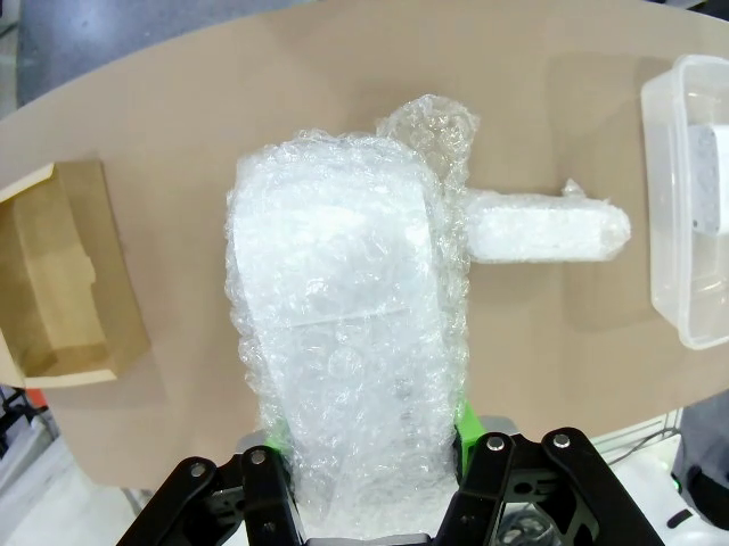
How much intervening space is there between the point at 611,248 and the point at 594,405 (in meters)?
0.256

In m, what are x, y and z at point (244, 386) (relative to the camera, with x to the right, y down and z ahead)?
(-0.152, 0.131, 0.481)

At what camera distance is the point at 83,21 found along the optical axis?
1.117 m

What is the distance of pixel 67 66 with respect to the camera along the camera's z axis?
1.160 m

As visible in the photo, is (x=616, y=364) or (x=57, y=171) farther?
(x=616, y=364)

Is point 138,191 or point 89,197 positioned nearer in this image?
point 89,197

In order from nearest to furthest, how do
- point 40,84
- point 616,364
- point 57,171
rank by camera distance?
point 57,171 → point 616,364 → point 40,84

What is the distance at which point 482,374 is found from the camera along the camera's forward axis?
47.9cm

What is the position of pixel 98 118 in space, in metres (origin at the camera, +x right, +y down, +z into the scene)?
(-0.322, -0.191, 0.394)

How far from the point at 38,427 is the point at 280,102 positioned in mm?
2121

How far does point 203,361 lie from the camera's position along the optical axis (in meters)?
0.473

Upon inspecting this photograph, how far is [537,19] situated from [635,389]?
501 millimetres

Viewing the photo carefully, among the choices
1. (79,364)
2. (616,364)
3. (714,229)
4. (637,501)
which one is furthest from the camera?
(637,501)

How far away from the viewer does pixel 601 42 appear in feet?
1.229

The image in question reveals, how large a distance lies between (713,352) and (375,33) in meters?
0.655

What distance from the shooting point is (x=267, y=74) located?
390 millimetres

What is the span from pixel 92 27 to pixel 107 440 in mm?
1521

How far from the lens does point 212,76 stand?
1.274ft

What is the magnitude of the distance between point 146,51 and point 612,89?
1.774 feet

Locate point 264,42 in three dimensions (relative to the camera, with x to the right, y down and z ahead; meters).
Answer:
(-0.110, -0.251, 0.380)

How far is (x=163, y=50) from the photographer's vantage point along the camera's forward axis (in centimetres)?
37.8

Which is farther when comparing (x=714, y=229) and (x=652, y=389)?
(x=652, y=389)

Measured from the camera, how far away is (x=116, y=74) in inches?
15.02
